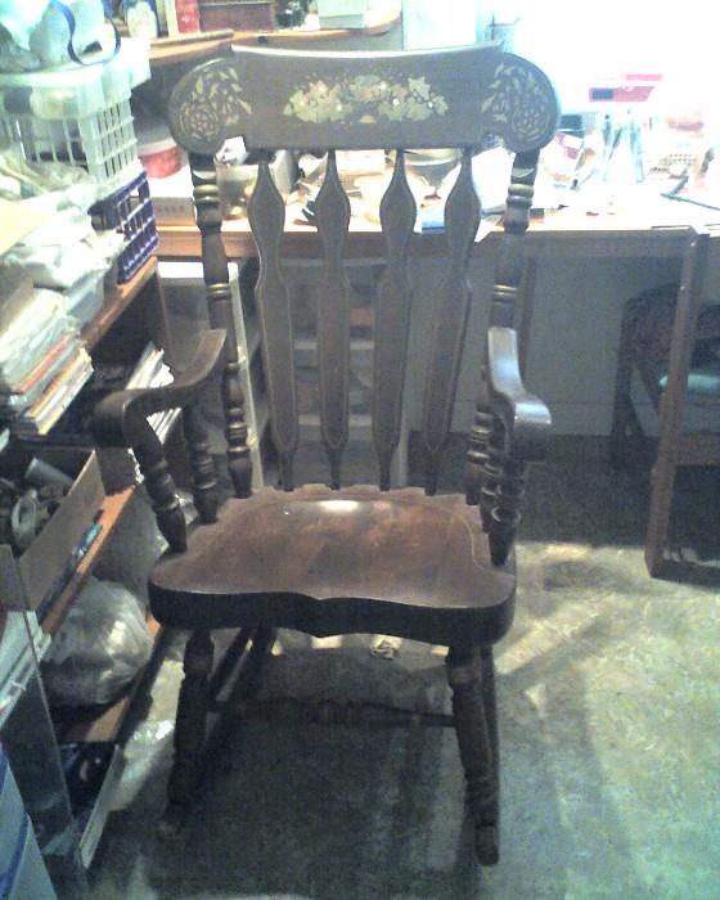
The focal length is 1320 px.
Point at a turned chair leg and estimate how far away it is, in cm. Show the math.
Pixel: (477, 742)
Endpoints: (467, 649), (490, 863)
Span in the image = sqrt((490 - 467)**2 + (863 - 649)**2) = 215 px
Real span ~ 32.8 cm
Distance = focal length * real span / span in the image = 1320 * 32.8 / 215 = 201.4 cm
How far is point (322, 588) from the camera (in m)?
1.927
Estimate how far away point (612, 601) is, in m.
2.576
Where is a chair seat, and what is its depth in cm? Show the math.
Pixel: (340, 567)
Endpoints: (157, 565), (512, 570)
Span in the image = sqrt((512 - 157)**2 + (570 - 565)**2) = 355 px
Real span ~ 53.1 cm
Distance = focal length * real span / span in the image = 1320 * 53.1 / 355 = 197.4 cm
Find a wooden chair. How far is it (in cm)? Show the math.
Pixel: (334, 522)
Endpoints: (367, 59), (482, 856)
Span in the image = sqrt((482 - 367)**2 + (856 - 59)**2) = 805 px
Real span ~ 123.7 cm
Distance = focal length * real span / span in the image = 1320 * 123.7 / 805 = 202.8 cm
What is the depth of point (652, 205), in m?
2.469
